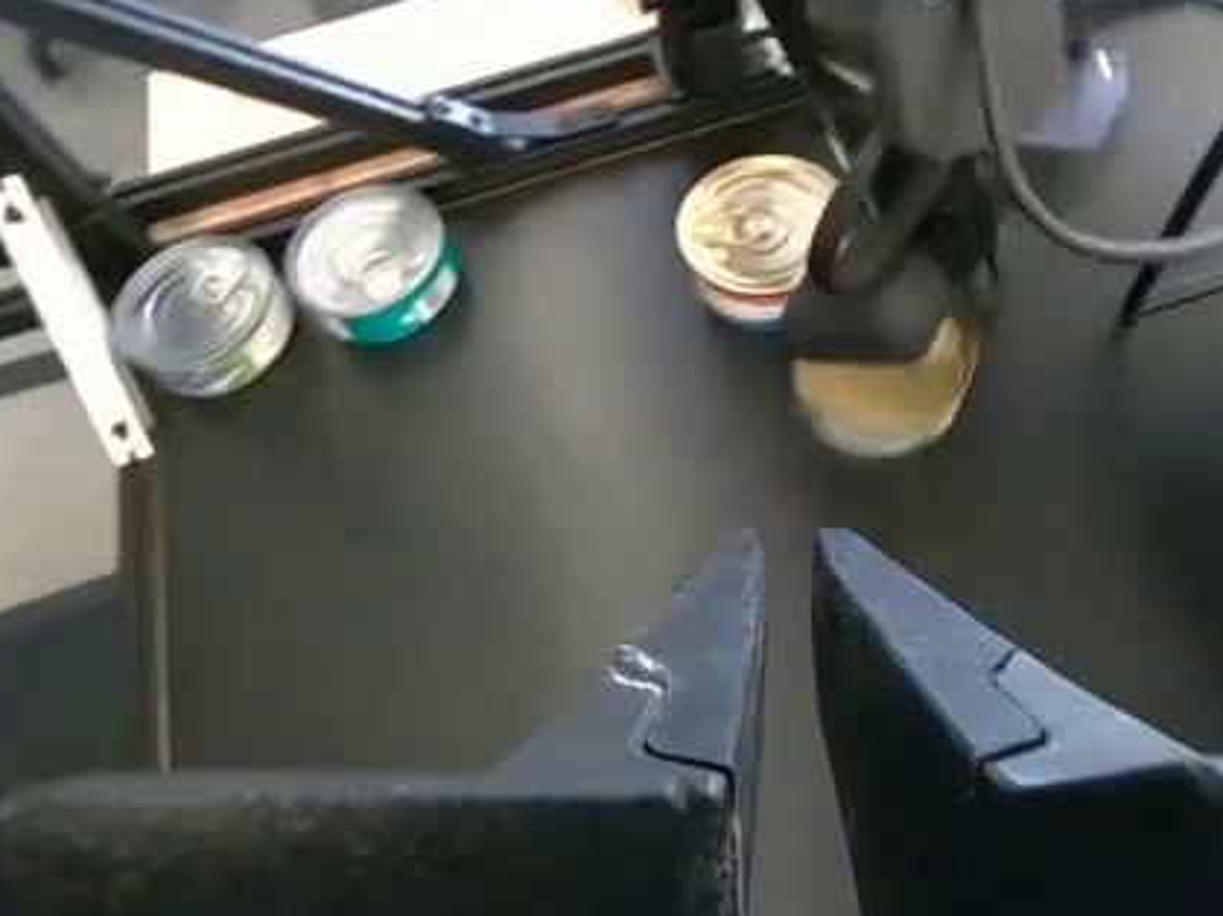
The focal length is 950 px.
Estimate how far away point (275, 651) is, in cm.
45.3
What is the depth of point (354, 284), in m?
0.505
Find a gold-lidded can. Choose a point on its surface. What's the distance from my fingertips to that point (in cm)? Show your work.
Where the fingertips would meet: pixel (809, 583), depth ~ 10.9 cm
Gold-lidded can: pixel (877, 406), depth ~ 46.3 cm
Ahead = object depth - fingertip depth = 46.3 - 10.9 = 35.4 cm
Right of the fingertips ~ 6.7 cm
Down from the fingertips ~ -2.5 cm
Straight-line distance = sqrt(ahead**2 + right**2 + down**2) = sqrt(35.4**2 + 6.7**2 + (-2.5)**2) = 36.1 cm
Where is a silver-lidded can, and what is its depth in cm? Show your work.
Pixel: (202, 319)
Edge pixels: (150, 371), (264, 258)
Size in the image = sqrt((264 - 150)**2 + (371 - 258)**2) = 161 px
Real size ~ 8.3 cm
Distance from the camera = focal length * real size / size in the image = 950 * 8.3 / 161 = 49.0 cm
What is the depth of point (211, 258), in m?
0.518
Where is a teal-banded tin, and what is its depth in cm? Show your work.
Pixel: (372, 261)
Edge pixels: (302, 301), (445, 230)
Size in the image = sqrt((445 - 302)**2 + (301 - 230)**2) = 160 px
Real size ~ 8.5 cm
Distance from the camera = focal length * real size / size in the image = 950 * 8.5 / 160 = 50.5 cm
